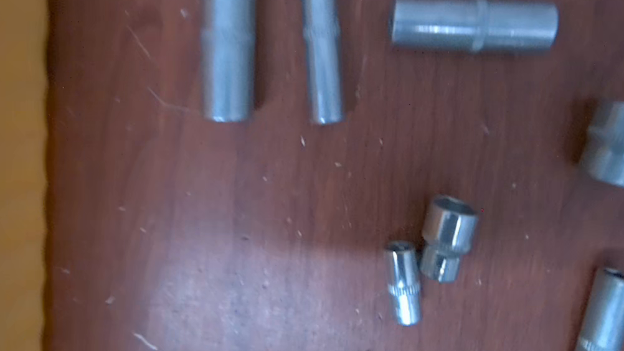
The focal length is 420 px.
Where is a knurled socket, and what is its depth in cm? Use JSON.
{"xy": [450, 224], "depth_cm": 12.7}
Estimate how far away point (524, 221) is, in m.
0.141
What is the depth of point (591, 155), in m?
0.128
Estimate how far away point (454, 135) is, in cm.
13.9
